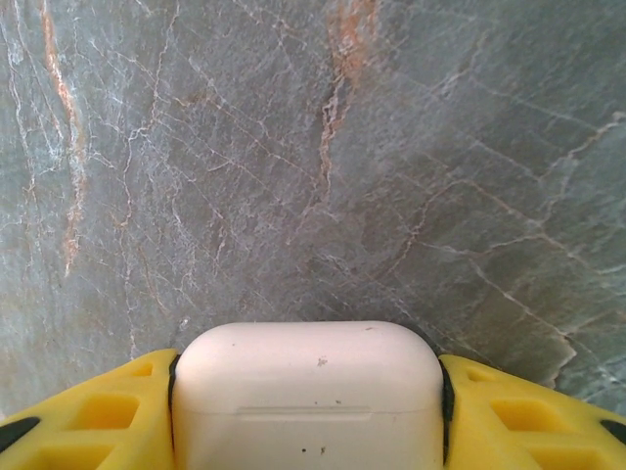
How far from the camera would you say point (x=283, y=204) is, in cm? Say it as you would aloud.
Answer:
ten centimetres
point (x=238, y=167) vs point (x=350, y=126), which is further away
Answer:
point (x=238, y=167)
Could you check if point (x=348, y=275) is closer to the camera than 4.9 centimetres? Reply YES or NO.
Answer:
NO
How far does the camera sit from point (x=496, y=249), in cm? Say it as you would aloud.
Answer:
eight centimetres
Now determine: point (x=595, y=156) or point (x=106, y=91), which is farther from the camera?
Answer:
point (x=106, y=91)
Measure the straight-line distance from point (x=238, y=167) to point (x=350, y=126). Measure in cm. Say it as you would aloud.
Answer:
four centimetres
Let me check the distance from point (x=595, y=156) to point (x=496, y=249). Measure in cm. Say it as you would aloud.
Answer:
two centimetres
